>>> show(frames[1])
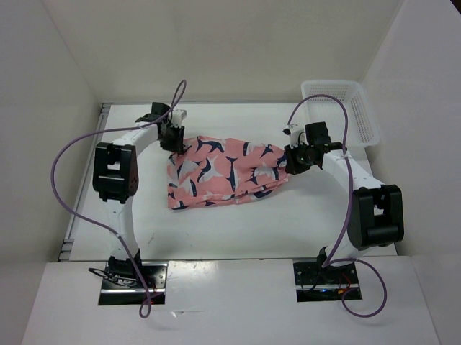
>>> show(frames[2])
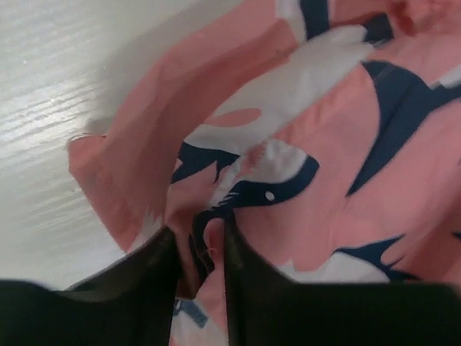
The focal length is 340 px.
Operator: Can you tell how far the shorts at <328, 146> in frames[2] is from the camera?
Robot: I'd say 13.7 cm.
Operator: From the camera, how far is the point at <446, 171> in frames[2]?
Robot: About 15.9 cm.
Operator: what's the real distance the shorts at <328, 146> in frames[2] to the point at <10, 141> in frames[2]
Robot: It's about 12.8 cm.
